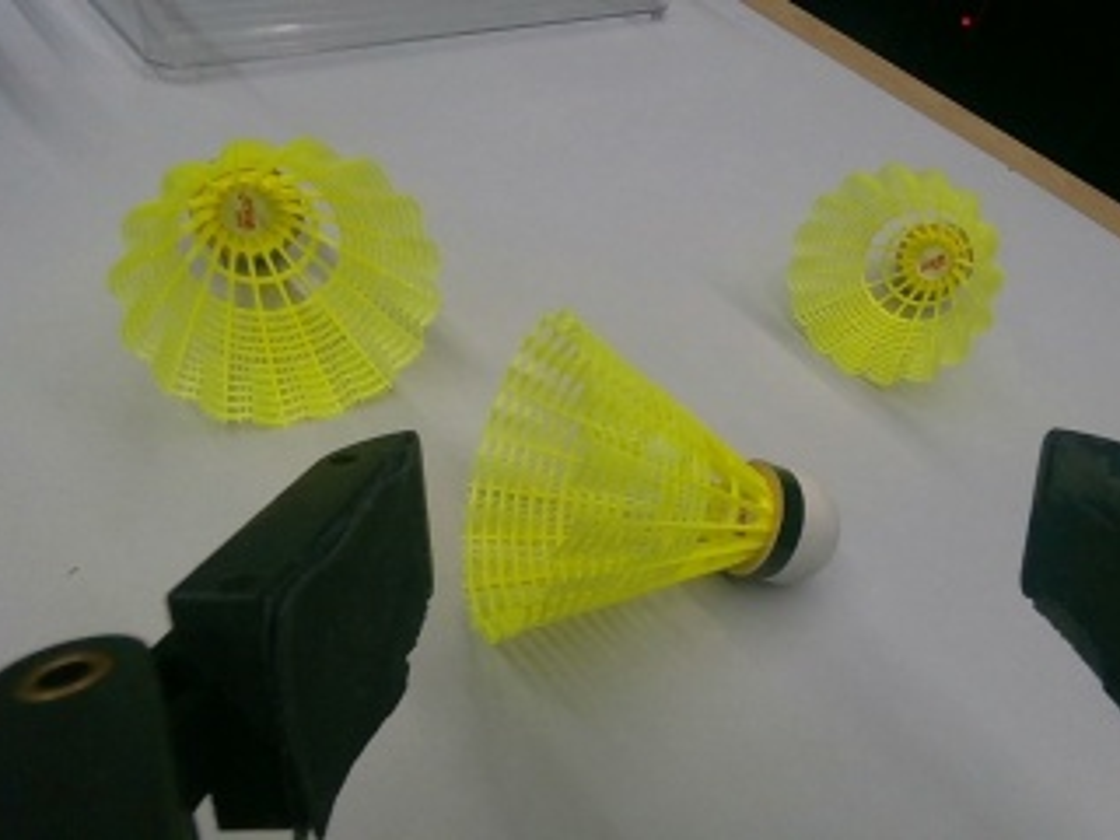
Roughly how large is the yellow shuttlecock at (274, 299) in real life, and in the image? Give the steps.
Actual size ~ 6.2 cm
Edges: (274, 148), (274, 421)
Size in the image = 421 - 148 = 273 px
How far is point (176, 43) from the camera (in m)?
0.27
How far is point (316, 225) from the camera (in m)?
0.20
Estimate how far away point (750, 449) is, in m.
0.21
